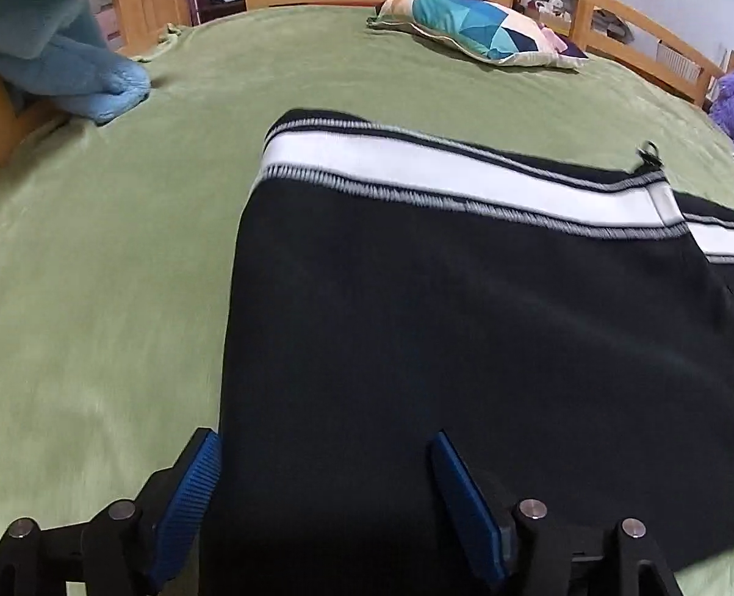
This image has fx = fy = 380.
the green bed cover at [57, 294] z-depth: 17cm
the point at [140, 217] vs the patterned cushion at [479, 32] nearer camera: The point at [140, 217]
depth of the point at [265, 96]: 35cm
